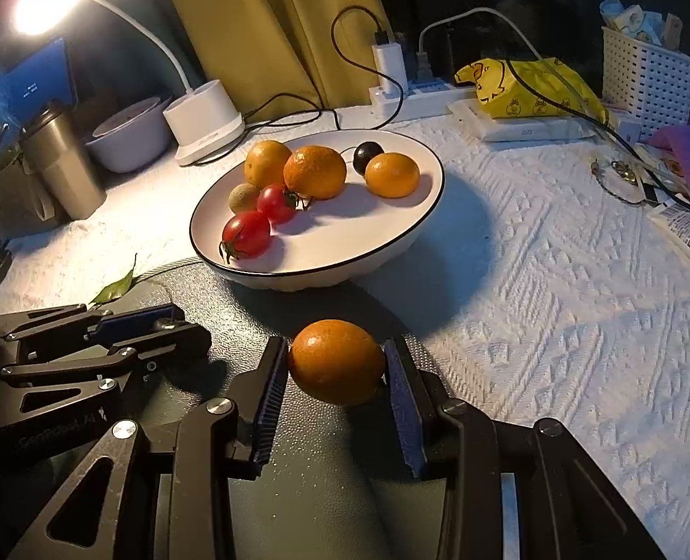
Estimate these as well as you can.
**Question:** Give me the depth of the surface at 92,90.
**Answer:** 14.9 in

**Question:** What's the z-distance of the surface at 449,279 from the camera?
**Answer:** 6.9 in

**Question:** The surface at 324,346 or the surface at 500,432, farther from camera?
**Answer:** the surface at 324,346

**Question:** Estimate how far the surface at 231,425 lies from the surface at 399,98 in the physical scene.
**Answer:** 13.5 in

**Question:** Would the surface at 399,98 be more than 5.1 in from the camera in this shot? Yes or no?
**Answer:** yes

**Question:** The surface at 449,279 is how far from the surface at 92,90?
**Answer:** 25.2 in

